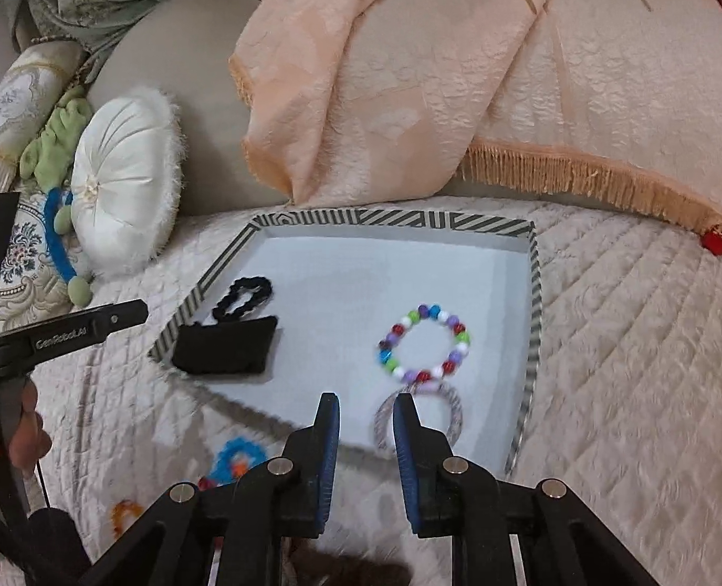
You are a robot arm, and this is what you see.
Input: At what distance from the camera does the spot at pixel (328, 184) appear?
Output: 43.5 centimetres
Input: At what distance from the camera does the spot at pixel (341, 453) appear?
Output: 20.1 centimetres
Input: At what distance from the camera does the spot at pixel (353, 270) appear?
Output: 32.6 centimetres
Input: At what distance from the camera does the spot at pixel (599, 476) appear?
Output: 13.9 centimetres
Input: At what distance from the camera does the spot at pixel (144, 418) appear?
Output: 26.0 centimetres
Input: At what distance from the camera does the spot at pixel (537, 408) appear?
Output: 18.7 centimetres
